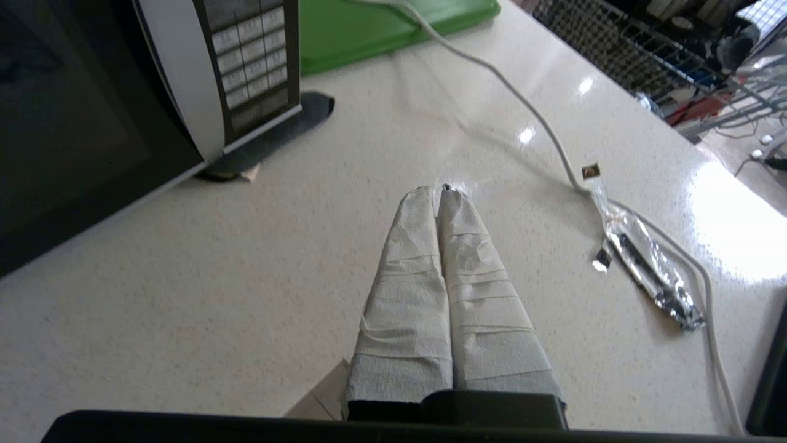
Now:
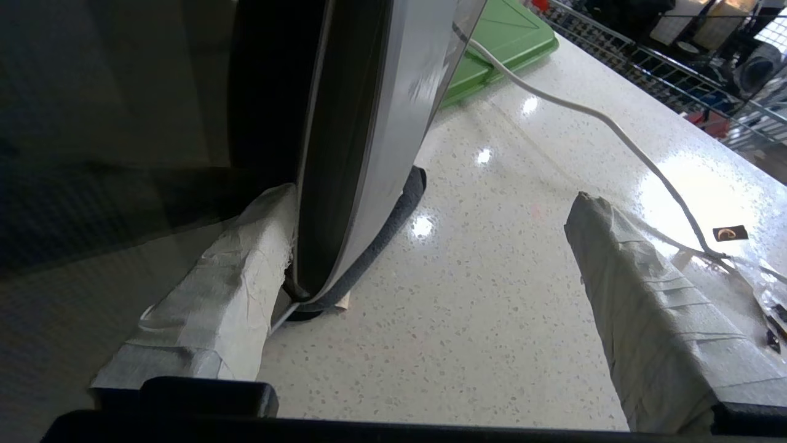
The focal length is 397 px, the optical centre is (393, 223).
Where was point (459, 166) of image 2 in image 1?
[371, 100]
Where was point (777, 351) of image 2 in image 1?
[606, 265]
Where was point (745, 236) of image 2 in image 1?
[599, 175]
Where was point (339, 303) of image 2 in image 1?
[245, 174]
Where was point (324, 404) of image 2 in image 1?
[221, 230]
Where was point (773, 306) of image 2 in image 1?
[618, 234]
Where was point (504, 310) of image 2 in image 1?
[369, 199]
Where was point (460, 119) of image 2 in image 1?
[385, 66]
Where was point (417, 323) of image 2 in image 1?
[299, 196]
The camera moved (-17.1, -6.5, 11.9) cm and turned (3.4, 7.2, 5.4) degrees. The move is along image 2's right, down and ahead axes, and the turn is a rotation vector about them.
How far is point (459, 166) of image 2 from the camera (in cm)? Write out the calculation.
In image 1: (371, 100)
Lens distortion: small
With the camera's turn undone = (371, 100) rotated by (-3.4, -7.2, -5.4) degrees = (311, 129)
Shift in x = 311 − 459 = -148 px
Pixels from centre = 311 − 393 = -82 px
Depth = (focal length × move right − pixels from centre × move ahead) / shift = (397 × (-17.1) − (-82) × 11.9) / (-148) = (-6788.7 − (-975.8)) / (-148) = -5812.9 / (-148) = 39.3 cm
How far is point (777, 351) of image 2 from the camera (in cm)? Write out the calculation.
In image 1: (606, 265)
Lens distortion: too large to triangulate
Estimated depth ≈ 37.1 cm
